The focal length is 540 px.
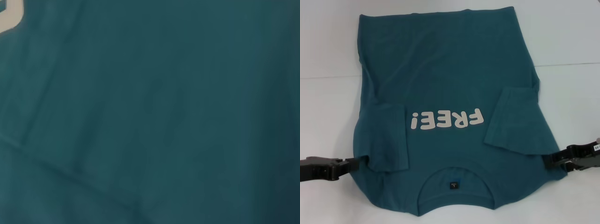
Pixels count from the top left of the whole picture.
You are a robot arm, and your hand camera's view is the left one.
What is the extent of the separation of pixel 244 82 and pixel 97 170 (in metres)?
0.08

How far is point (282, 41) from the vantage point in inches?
8.47

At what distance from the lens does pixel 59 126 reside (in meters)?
0.26

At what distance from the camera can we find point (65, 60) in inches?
10.48

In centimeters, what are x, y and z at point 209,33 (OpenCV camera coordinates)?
(2.5, -3.3, 23.0)

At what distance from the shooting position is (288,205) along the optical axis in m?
0.20

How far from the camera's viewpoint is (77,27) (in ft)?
0.87

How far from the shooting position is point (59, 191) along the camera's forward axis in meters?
0.25

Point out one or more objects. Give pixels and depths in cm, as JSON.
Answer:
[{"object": "shirt", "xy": [185, 50], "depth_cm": 23.4}]

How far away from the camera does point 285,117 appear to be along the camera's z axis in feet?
0.69

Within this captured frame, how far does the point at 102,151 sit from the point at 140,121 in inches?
0.90

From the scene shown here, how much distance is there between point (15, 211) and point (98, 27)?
9.8 centimetres

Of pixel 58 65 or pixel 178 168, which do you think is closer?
pixel 178 168

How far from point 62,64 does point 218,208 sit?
0.11 m

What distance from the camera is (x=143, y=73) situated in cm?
24.3

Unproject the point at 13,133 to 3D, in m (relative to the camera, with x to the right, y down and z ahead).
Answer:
(-0.069, 0.011, 0.274)

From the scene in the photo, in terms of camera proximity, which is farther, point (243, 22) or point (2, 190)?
point (2, 190)
